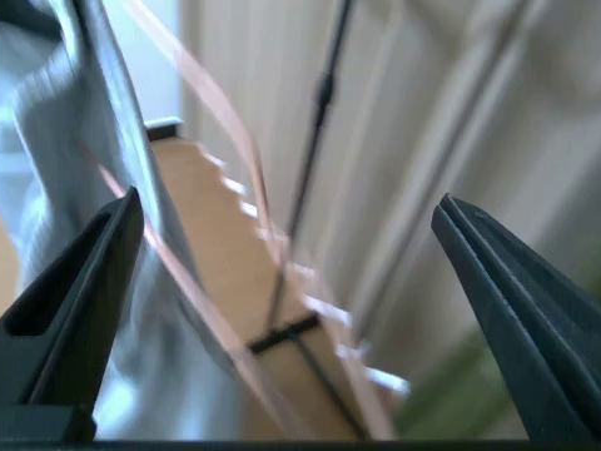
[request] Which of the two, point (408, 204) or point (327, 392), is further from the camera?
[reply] Point (327, 392).
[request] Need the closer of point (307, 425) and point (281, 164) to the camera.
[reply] Point (307, 425).
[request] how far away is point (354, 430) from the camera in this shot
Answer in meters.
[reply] 1.069 m.
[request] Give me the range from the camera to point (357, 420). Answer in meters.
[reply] 1.087 m.
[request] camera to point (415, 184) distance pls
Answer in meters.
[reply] 0.869 m.
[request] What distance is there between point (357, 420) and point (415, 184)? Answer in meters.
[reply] 0.640 m.
